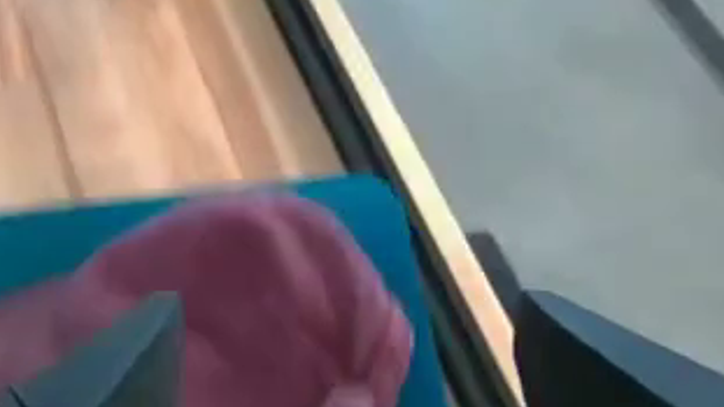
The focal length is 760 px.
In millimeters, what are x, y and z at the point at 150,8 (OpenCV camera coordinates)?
(-125, -115, 439)

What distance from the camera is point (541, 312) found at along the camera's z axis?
3.99 inches

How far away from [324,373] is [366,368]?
0.012m

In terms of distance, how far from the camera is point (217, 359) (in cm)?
22.9

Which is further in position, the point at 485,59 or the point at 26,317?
the point at 485,59

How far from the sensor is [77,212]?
30.3cm

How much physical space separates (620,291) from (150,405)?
129.1 cm

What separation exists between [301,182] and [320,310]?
0.105 meters

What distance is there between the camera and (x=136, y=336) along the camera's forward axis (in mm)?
86

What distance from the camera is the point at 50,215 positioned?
0.300 m

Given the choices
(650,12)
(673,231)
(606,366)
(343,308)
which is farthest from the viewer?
(650,12)

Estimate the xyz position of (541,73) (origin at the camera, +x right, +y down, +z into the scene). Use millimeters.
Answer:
(339, -249, 1492)

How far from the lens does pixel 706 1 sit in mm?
1648

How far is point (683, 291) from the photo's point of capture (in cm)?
130.8

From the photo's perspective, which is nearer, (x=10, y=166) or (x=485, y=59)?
(x=10, y=166)

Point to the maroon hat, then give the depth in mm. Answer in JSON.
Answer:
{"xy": [257, 384], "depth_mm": 222}

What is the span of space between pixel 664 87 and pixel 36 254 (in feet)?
4.665

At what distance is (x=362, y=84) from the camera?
41.4 cm
